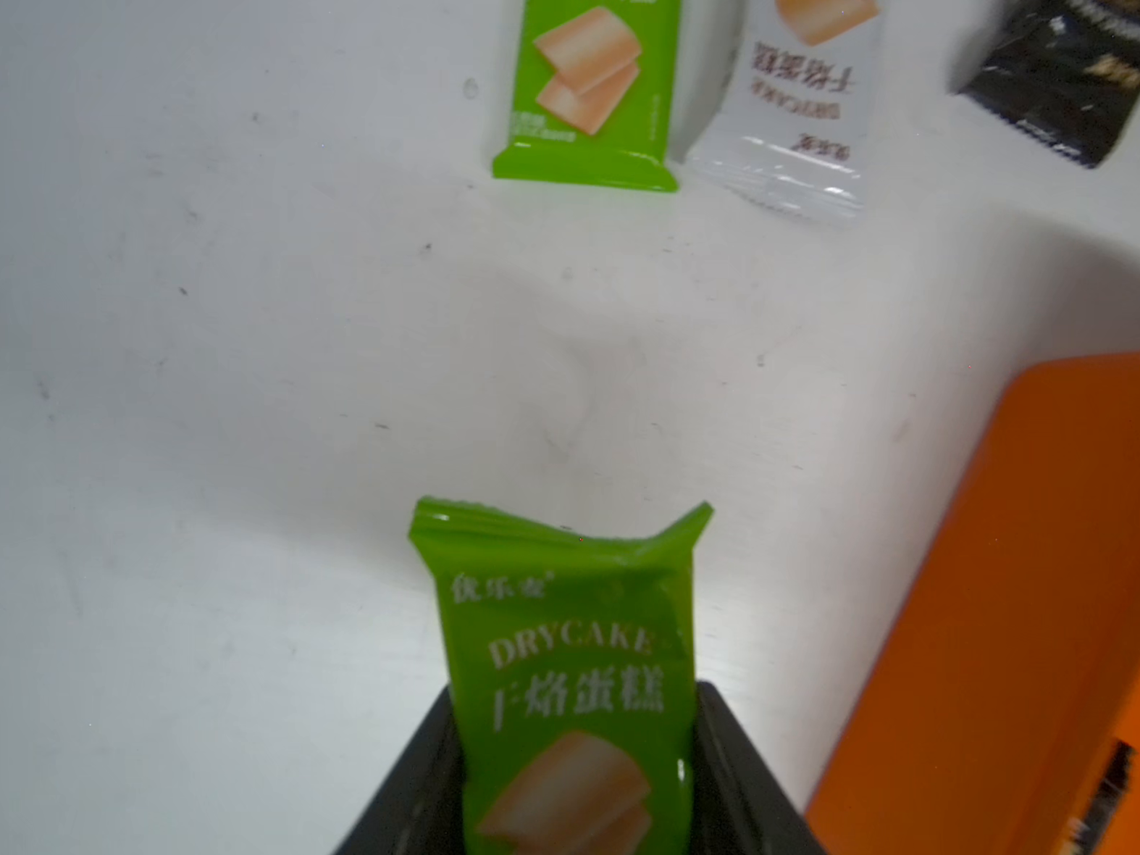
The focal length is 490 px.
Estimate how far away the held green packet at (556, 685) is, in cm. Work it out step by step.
Physical size ≈ 3.9 cm
Edges: (451, 683), (695, 688)
Size in the image = √((695 - 451)² + (688 - 683)²) = 244 px
Depth = focal length · physical size / size in the image = 490 · 3.9 / 244 = 7.8 cm
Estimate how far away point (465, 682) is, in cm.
7.4
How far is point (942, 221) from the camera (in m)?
0.15
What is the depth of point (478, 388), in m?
0.15
